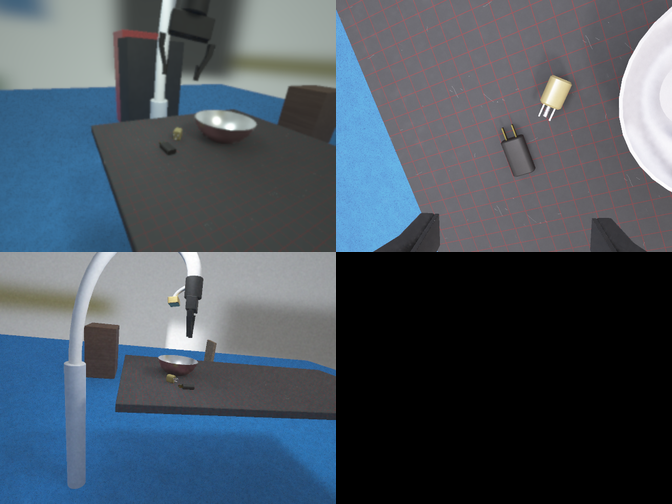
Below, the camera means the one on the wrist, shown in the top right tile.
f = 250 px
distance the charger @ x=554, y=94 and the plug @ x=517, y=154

8.4 cm.

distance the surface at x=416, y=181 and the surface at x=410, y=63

16.2 cm.

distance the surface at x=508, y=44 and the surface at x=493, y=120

9.4 cm.

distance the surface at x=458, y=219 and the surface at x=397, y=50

24.3 cm.

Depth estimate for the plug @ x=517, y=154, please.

30.5 cm.

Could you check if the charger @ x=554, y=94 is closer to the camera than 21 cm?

No.

